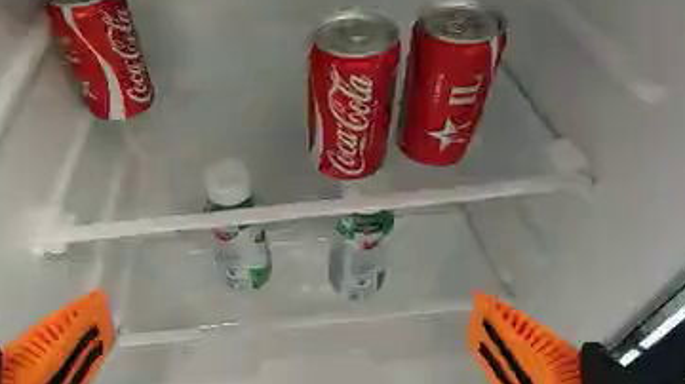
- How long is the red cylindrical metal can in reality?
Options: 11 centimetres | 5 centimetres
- 11 centimetres
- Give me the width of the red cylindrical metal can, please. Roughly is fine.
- 6 centimetres
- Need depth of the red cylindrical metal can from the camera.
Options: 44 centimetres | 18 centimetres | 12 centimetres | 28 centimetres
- 28 centimetres
